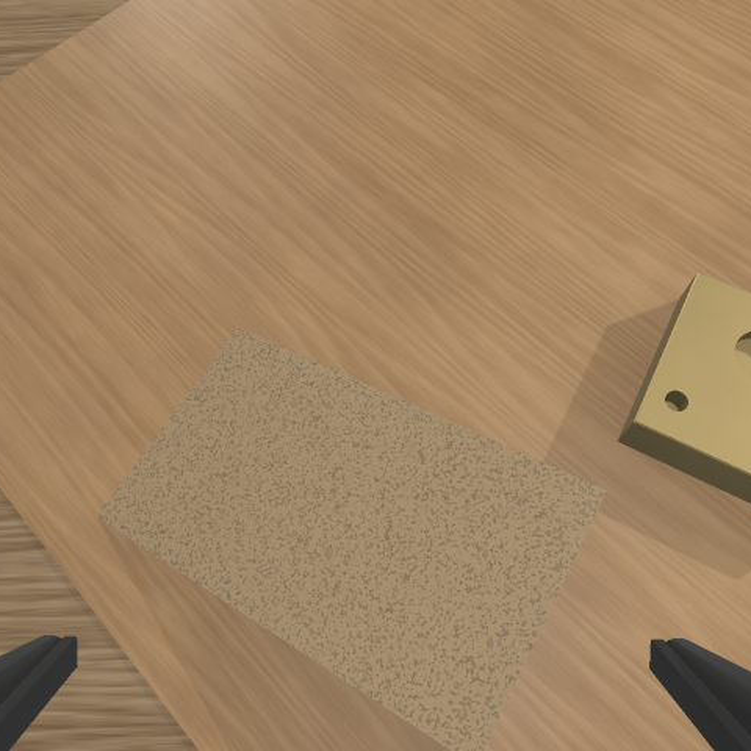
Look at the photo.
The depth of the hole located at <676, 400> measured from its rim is 0.009 m.
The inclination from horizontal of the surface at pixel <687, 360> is 0 degrees.
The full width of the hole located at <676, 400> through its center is 0.007 m.
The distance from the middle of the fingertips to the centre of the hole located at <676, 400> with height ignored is 0.122 m.
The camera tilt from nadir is 25 degrees.
